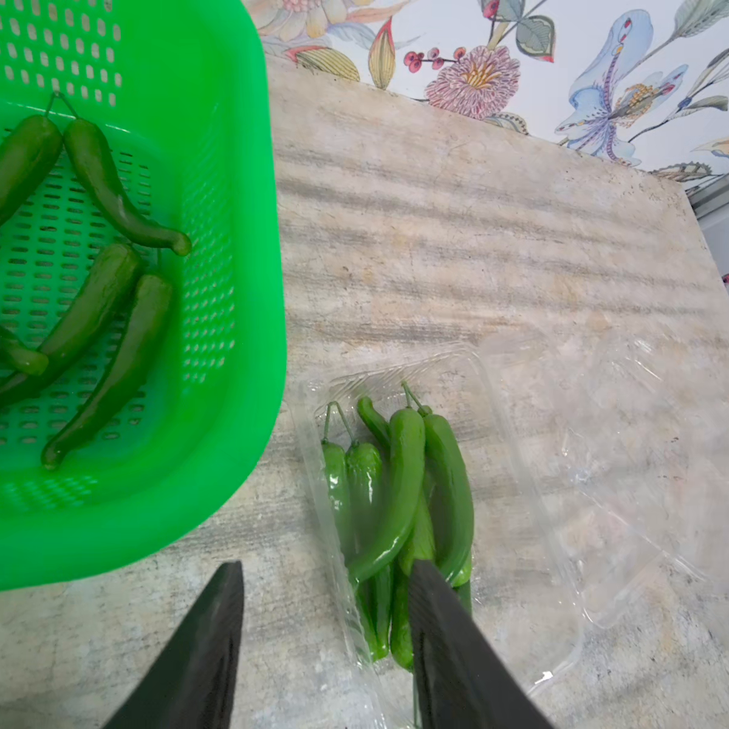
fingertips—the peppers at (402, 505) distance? 11.8 centimeters.
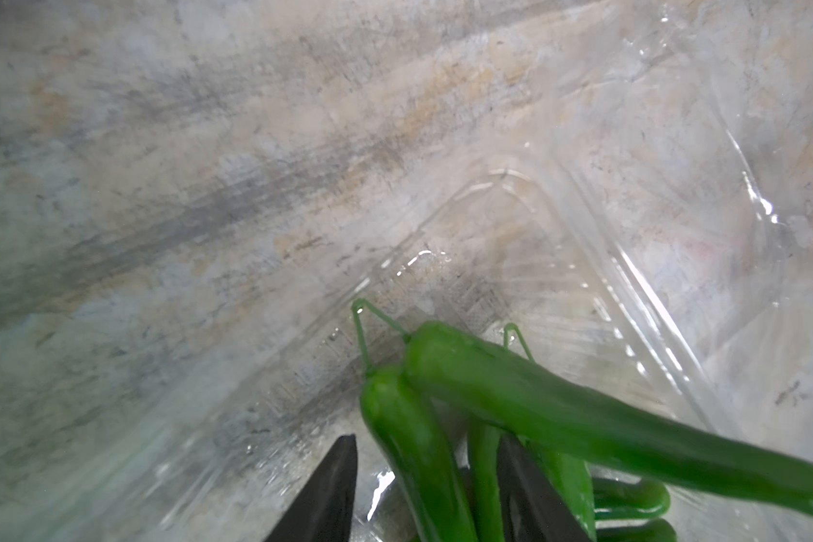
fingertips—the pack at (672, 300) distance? 13.6 centimeters.
